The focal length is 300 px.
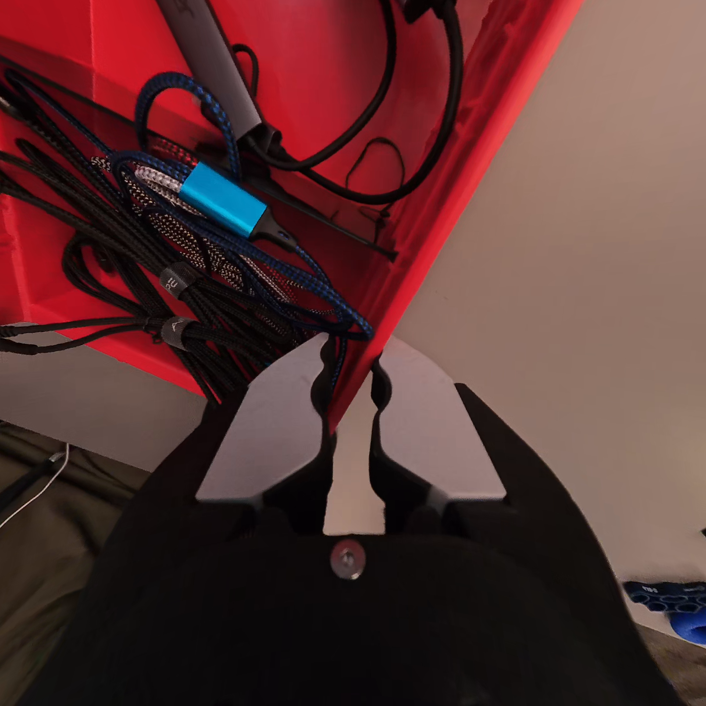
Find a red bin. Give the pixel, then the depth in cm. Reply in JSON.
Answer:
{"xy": [439, 214], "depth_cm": 9.3}

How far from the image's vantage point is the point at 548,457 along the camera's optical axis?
0.819ft

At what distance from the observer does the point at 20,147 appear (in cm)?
14.7

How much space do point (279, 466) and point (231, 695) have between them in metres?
0.037

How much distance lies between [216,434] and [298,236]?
0.466 ft

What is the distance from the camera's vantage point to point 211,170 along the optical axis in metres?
0.119

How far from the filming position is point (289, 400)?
0.090m

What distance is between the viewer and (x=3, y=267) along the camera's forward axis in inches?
6.85

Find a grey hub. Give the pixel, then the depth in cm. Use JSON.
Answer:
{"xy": [217, 65], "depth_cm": 12.0}

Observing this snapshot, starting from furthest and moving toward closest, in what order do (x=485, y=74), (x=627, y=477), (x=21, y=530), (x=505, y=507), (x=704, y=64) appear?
(x=21, y=530)
(x=627, y=477)
(x=704, y=64)
(x=485, y=74)
(x=505, y=507)

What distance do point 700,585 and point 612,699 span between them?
0.518 meters

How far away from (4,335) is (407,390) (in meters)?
0.226

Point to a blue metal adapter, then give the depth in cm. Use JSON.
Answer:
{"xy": [223, 198], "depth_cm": 11.9}

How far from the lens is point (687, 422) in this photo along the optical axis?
21.2 centimetres

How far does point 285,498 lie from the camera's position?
0.067 meters

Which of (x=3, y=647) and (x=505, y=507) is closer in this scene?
(x=505, y=507)

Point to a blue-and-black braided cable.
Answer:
(311, 279)

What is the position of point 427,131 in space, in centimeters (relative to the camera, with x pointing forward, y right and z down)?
(15.3, 3.8, -11.4)

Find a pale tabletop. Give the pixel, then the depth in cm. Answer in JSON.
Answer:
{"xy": [573, 267], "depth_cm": 17.6}

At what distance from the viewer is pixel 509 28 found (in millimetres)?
91

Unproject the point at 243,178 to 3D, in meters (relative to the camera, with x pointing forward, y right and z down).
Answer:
(0.134, -0.049, -0.079)
